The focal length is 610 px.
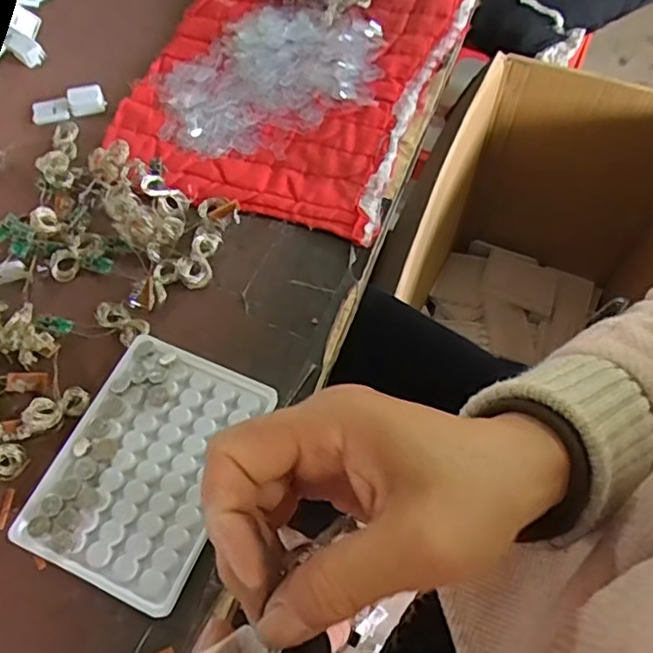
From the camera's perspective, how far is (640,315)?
31.1cm

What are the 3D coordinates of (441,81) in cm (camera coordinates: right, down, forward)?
(9.4, -20.0, 49.9)

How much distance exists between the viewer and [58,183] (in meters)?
0.43

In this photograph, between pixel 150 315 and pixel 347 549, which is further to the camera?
pixel 150 315

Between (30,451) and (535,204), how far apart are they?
3.081ft

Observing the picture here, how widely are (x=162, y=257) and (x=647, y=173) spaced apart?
80.2 cm

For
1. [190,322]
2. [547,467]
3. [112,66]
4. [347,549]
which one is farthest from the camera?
[112,66]

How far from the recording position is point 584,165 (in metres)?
0.95

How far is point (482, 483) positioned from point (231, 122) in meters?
0.35

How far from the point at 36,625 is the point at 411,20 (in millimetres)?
514

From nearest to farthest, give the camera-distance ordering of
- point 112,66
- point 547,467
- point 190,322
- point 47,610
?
1. point 547,467
2. point 47,610
3. point 190,322
4. point 112,66

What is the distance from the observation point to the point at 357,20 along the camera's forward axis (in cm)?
52.1

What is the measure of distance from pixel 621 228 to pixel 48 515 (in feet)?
3.28

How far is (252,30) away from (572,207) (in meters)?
0.72

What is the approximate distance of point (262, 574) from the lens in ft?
0.63

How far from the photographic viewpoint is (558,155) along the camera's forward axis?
0.95m

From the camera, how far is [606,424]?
239 mm

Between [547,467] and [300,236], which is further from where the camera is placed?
[300,236]

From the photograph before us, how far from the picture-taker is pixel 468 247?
119.9cm

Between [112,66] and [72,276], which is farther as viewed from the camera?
[112,66]

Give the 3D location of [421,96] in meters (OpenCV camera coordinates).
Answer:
(0.075, -0.183, 0.486)

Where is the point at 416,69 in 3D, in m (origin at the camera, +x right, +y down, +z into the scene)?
(0.073, -0.207, 0.491)

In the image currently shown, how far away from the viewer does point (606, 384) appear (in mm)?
256
